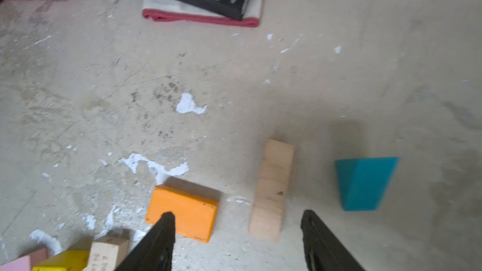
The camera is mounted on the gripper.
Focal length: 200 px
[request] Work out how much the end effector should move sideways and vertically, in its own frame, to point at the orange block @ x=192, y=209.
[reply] Left by 3.6 centimeters, down by 5.5 centimeters.
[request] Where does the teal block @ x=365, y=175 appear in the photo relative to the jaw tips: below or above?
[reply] Above.
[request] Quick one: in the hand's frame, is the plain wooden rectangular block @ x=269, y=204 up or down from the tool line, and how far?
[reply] Down by 4.7 centimeters.
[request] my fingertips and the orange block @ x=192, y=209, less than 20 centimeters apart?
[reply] Yes.
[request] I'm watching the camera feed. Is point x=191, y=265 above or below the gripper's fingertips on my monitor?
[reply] Below.
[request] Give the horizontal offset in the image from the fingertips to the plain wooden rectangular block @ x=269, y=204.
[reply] Right by 2.8 centimeters.
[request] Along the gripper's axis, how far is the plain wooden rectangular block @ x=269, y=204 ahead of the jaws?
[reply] 4.9 centimeters.
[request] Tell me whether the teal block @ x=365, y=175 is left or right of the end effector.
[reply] Right.
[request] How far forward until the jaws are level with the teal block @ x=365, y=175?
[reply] 4.9 centimeters.
